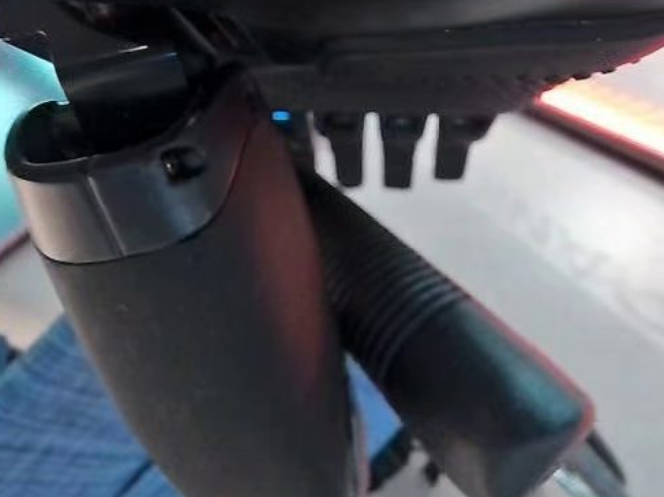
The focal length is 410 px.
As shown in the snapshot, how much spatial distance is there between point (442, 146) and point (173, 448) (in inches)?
3.82

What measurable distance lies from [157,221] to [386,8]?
39 mm

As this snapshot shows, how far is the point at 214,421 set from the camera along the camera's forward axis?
0.066 m

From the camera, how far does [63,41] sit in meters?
0.055

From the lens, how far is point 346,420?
7.7 cm

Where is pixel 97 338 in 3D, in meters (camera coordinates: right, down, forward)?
(-0.034, 0.013, 0.062)

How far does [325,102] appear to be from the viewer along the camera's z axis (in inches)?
2.81

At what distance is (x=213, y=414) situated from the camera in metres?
0.066

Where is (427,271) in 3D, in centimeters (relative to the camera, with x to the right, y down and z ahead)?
(1.7, 0.4, 7.4)

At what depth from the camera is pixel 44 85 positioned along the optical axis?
1143 millimetres

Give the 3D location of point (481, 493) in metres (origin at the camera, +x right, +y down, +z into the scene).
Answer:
(0.023, 0.037, 0.062)

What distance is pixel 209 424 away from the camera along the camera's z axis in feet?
0.217

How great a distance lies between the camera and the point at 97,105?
0.056m

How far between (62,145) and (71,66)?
0.011 m

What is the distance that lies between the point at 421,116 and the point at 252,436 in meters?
0.065

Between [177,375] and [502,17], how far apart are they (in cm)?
6.7

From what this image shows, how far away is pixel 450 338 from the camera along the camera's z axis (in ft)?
0.214
